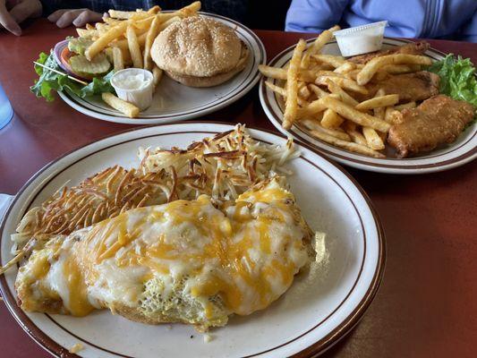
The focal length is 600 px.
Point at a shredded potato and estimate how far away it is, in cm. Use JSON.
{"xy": [156, 183], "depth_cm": 55.5}
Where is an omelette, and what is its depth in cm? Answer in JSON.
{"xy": [174, 259], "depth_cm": 46.3}
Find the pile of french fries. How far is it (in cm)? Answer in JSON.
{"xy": [339, 96], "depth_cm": 64.2}
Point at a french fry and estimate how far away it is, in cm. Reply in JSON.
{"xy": [293, 86], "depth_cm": 65.2}
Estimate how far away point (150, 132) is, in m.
0.626
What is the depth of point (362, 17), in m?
0.877
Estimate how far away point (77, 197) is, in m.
0.548
